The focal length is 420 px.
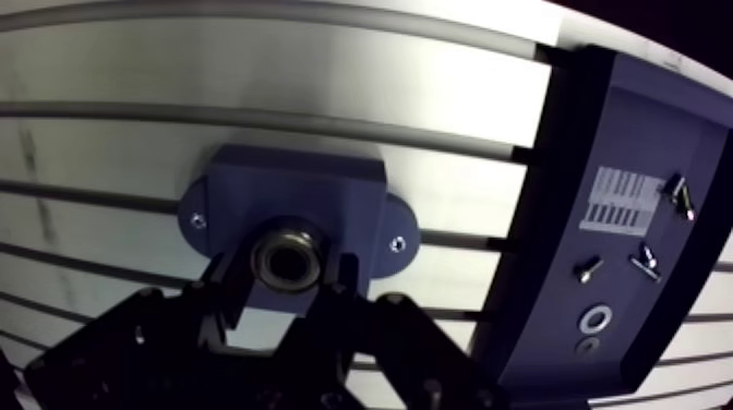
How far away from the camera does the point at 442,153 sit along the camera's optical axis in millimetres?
188

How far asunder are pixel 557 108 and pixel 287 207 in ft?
0.432

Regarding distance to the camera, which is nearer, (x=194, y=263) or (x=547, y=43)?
(x=547, y=43)

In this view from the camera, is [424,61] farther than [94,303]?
No

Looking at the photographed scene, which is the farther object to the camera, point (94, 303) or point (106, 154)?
point (94, 303)

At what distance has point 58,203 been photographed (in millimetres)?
197

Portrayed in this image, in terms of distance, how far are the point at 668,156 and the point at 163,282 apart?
0.970 ft

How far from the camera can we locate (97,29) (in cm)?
15.4

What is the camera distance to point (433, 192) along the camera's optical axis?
19.7cm

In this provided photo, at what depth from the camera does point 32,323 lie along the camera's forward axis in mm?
246

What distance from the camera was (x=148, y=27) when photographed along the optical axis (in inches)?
6.15

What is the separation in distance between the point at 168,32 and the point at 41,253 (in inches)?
7.09

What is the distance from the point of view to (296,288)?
17.8cm

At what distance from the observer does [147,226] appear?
20.5cm

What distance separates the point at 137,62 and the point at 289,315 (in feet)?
0.520

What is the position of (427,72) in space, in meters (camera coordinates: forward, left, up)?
(0.170, -0.028, 0.061)

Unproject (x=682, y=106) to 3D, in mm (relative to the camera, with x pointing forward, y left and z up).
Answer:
(142, -144, 49)
